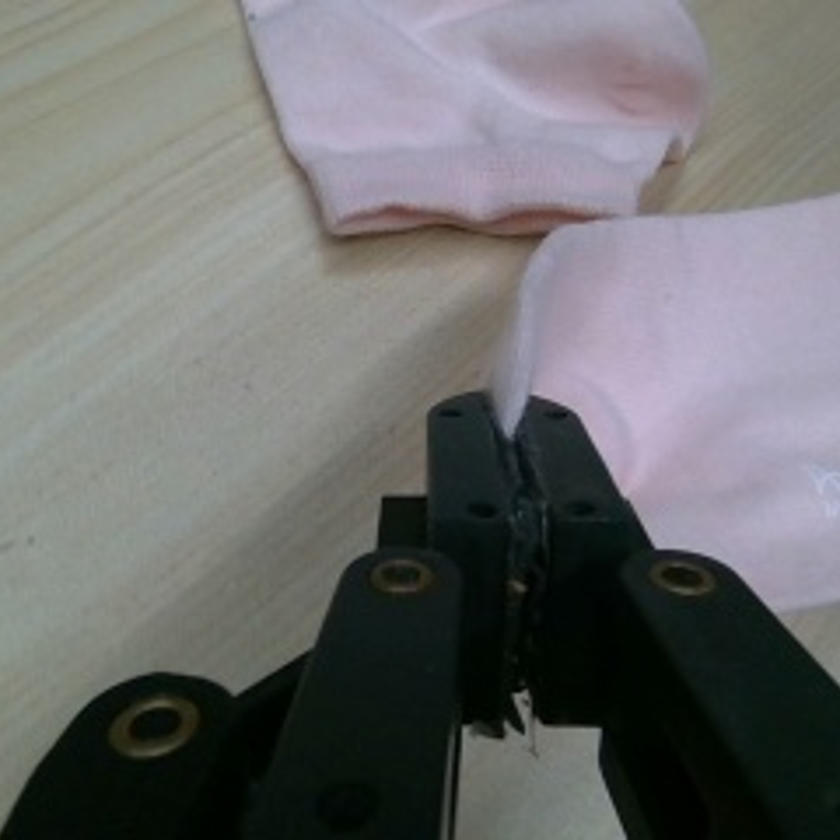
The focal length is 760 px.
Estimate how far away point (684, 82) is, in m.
0.185
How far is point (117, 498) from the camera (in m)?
0.127
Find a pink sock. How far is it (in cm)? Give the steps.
Location: (484, 113)
Edge pixels: (278, 117), (698, 117)
Apparent span = 698 - 278 = 420 px
True span ≈ 10.0 cm
Distance from the camera = focal length · true span / apparent span = 760 · 10.0 / 420 = 18.1 cm
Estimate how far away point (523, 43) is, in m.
0.189
